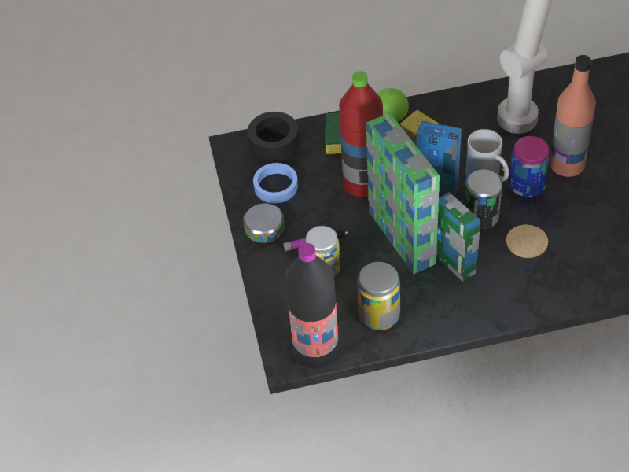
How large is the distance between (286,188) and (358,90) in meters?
0.330

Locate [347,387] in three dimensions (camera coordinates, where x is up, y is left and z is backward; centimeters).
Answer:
(-38.0, -8.4, -309.9)

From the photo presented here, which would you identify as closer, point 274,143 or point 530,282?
point 530,282

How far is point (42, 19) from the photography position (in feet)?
13.313

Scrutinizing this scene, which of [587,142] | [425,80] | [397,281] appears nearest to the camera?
[397,281]

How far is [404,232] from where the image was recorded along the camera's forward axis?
8.032ft

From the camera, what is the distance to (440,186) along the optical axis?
2.600m

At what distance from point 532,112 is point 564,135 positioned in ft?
0.594

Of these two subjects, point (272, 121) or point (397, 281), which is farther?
point (272, 121)

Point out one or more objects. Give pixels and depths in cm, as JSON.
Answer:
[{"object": "mug", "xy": [485, 153], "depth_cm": 256.5}]

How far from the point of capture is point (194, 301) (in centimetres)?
329.4

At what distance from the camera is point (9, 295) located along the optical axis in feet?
10.959

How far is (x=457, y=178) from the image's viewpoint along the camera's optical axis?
2.608m

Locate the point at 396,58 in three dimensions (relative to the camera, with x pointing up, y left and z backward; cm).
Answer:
(55.3, -25.6, -384.8)

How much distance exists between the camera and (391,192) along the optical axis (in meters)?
2.427

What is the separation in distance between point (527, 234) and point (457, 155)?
21.6 centimetres

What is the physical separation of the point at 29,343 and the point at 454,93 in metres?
1.295

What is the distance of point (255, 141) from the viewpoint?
2.692m
